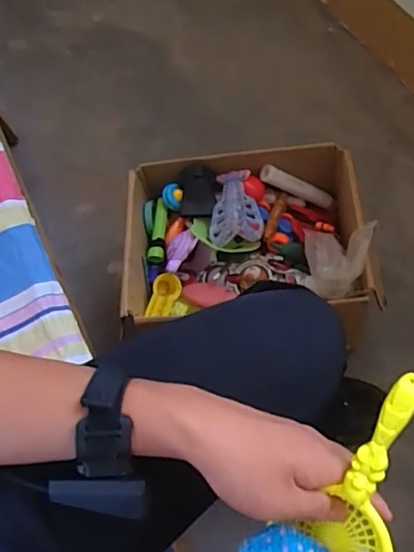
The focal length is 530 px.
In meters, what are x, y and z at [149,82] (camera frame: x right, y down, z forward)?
(-0.126, -0.450, 1.212)

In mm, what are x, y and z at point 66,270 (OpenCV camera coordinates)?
(-276, -18, 1107)

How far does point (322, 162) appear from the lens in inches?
33.03

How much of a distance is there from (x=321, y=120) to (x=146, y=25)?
61.1 cm

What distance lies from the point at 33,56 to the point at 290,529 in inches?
49.03

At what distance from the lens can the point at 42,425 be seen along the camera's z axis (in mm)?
370

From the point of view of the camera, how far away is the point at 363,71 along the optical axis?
3.727ft

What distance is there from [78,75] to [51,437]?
42.71 inches

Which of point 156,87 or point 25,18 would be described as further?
point 25,18

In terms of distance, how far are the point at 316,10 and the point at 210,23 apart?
11.20 inches

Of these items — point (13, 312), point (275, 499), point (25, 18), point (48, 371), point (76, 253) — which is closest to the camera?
point (275, 499)

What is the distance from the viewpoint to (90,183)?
1168 millimetres

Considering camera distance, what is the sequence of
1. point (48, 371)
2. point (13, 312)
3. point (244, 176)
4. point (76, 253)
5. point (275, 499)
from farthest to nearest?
point (76, 253), point (244, 176), point (13, 312), point (48, 371), point (275, 499)

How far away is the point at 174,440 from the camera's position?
0.361m

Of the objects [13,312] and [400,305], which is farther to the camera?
[400,305]

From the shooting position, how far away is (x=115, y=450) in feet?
1.193

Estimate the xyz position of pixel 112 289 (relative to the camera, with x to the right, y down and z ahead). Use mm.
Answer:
(-178, 20, 1067)

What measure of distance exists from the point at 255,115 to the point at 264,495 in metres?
0.923

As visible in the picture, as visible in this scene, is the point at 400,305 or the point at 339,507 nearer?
the point at 339,507

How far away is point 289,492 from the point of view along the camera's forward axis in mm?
354

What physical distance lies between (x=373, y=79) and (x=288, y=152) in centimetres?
44.9

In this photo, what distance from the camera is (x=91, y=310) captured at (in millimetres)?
1083

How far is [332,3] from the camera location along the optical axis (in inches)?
48.42
